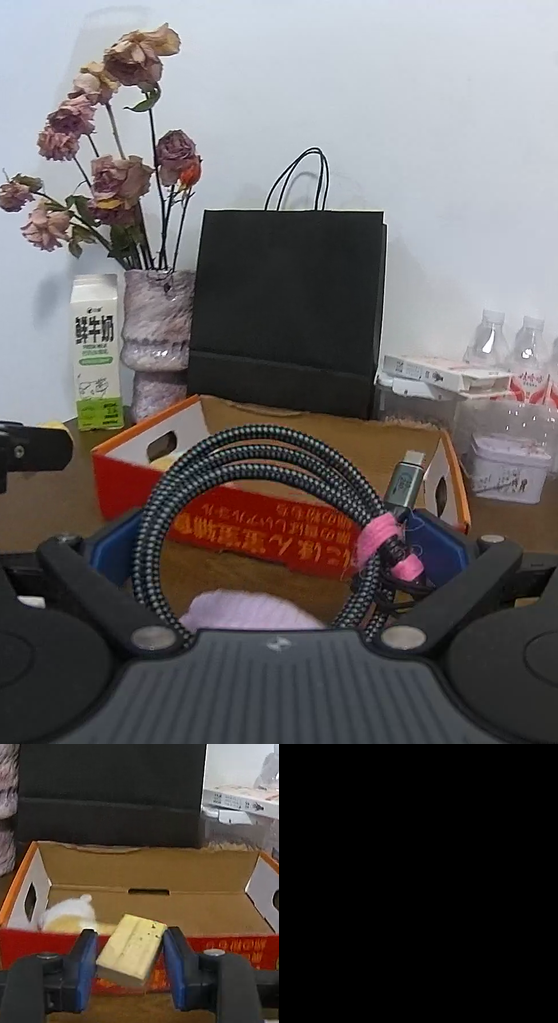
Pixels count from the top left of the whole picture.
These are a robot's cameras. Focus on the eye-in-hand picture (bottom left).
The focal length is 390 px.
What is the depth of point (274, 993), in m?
0.10
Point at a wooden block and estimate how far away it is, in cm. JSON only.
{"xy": [132, 949], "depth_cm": 14.7}
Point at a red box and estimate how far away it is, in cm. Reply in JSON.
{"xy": [154, 906], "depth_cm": 52.1}
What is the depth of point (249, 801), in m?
0.53
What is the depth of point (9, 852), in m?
0.57
